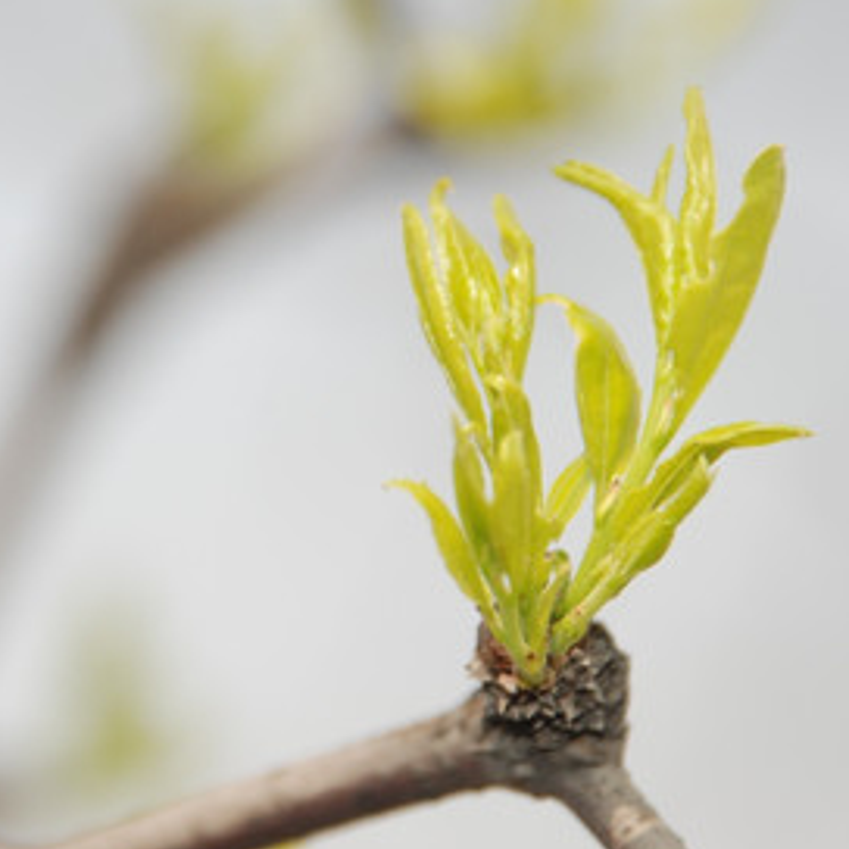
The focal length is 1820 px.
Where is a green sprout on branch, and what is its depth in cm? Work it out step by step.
Position in the image: (610, 397)
Opposite edges: (497, 641), (697, 92)
Size in pixels = sqrt((697 - 497)^2 + (641 - 92)^2) = 584 px
Actual size: about 3.7 cm
Distance = focal length * actual size / size in pixels = 1820 * 3.7 / 584 = 11.5 cm
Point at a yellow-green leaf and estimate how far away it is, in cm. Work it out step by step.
Position in the image: (728, 279)
Opposite edges: (682, 410), (778, 148)
Size in pixels = sqrt((778 - 682)^2 + (410 - 148)^2) = 279 px
Actual size: about 1.8 cm
Distance = focal length * actual size / size in pixels = 1820 * 1.8 / 279 = 11.7 cm
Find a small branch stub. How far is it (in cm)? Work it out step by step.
Position in the image: (563, 700)
Opposite edges: (472, 672), (628, 706)
Size in pixels = sqrt((628 - 472)^2 + (706 - 672)^2) = 160 px
Actual size: about 1.0 cm
Distance = focal length * actual size / size in pixels = 1820 * 1.0 / 160 = 11.4 cm
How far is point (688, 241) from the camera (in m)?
0.12
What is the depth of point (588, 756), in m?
0.11
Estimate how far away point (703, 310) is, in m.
0.12
